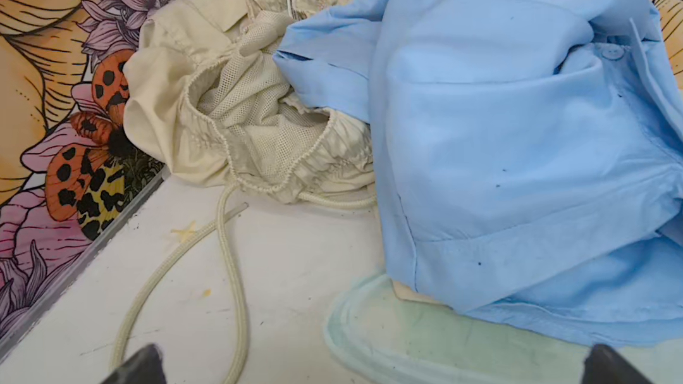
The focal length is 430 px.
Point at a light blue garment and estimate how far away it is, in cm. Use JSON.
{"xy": [538, 159], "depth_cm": 21.3}
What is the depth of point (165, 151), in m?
0.314
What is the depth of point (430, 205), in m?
0.209
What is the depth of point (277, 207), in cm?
30.7
